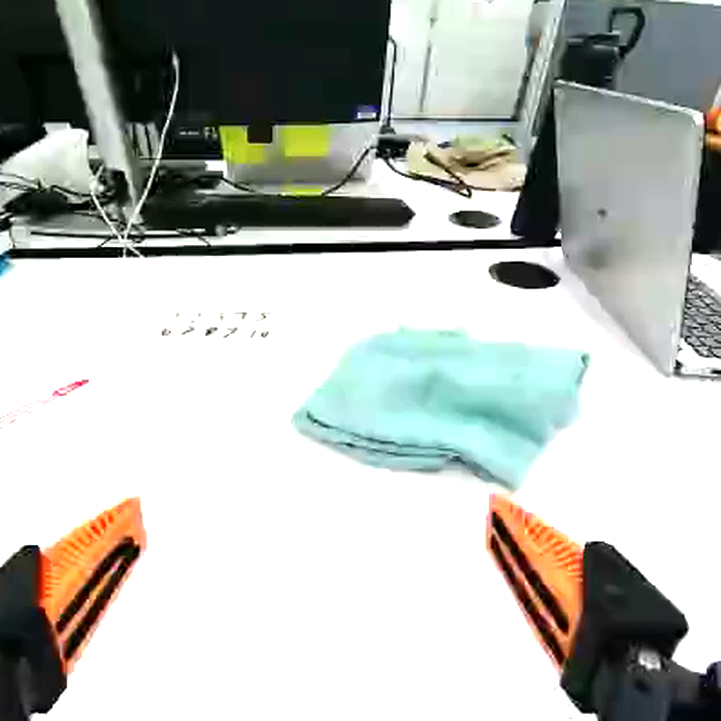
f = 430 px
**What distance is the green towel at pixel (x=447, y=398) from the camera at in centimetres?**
32.3 cm

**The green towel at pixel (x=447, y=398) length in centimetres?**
20.3 cm

